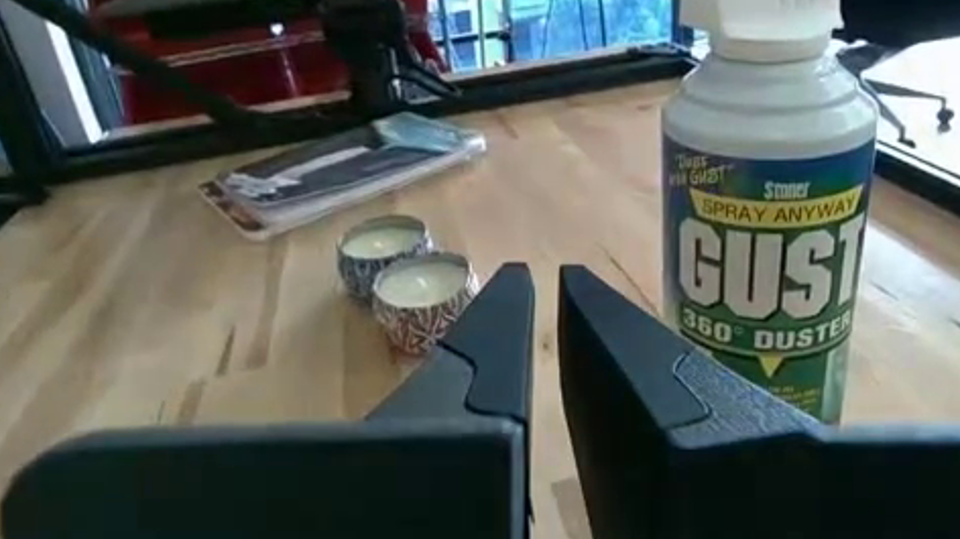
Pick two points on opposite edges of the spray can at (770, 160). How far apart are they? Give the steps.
Real size ≈ 6.1 cm
Endpoints: (664, 150), (870, 170)
Apparent size = √((870 - 664)² + (170 - 150)²) = 207 px
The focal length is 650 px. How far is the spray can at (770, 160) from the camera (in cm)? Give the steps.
Distance = focal length × real size / apparent size = 650 × 6.1 / 207 = 19.2 cm
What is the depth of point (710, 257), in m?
0.215
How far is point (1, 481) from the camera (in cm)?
30.7
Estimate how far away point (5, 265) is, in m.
0.511
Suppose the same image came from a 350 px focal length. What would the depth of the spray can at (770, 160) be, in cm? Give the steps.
Distance = focal length × real size / apparent size = 350 × 6.1 / 207 = 10.3 cm
